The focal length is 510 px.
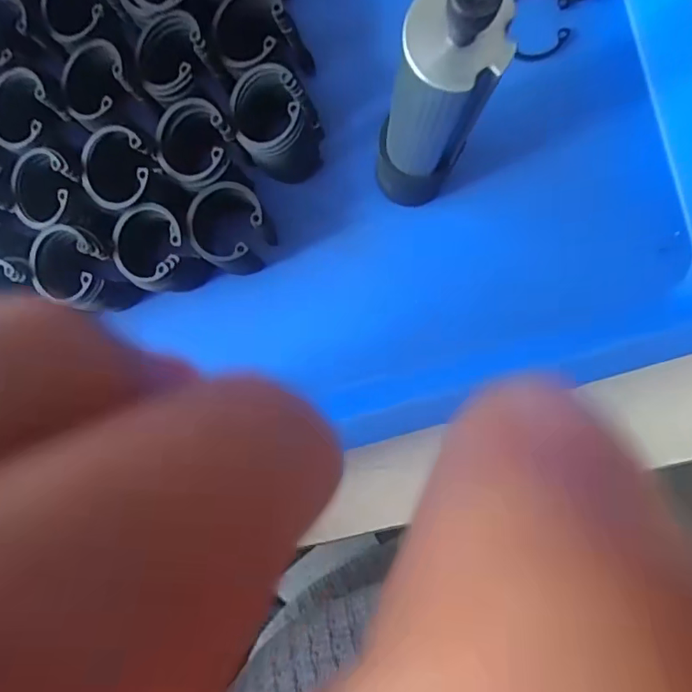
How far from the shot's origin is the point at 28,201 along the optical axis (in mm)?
238

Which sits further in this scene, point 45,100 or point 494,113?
point 494,113

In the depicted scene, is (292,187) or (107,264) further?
(292,187)

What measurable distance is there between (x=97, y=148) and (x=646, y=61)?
0.862 feet

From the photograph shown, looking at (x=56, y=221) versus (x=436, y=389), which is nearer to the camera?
(x=56, y=221)

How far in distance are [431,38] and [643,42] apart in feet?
0.57

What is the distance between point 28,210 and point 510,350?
0.25 m

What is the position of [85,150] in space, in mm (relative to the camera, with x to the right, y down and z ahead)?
(-120, -90, 233)

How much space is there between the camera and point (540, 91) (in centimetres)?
26.2

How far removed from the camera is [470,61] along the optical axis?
0.14 metres

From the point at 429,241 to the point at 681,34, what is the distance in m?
0.14

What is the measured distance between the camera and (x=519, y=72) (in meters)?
0.26

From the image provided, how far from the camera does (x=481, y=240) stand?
0.899ft

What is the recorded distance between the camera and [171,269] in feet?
0.76

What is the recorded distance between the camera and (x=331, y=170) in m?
0.27

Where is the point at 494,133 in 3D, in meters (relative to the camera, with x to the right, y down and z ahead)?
(0.074, -0.108, 0.266)

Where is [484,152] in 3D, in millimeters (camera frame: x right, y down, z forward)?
(70, -98, 268)

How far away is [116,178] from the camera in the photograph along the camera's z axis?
238mm

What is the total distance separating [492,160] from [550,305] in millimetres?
80

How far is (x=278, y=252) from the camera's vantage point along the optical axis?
0.882 feet

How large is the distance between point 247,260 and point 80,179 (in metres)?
0.09
